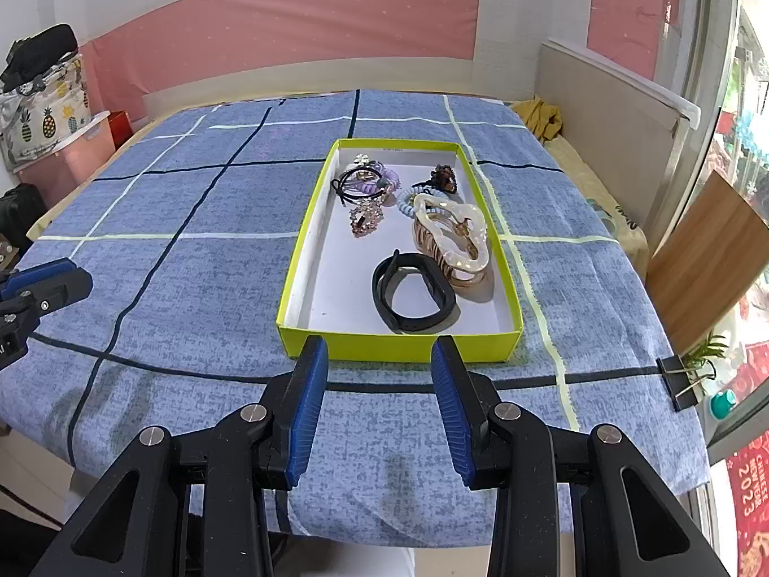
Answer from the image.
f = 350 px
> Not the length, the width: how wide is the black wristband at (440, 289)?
5.4 cm
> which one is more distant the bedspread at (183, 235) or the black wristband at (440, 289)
the bedspread
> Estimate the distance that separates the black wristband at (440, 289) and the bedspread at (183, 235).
25.7 cm
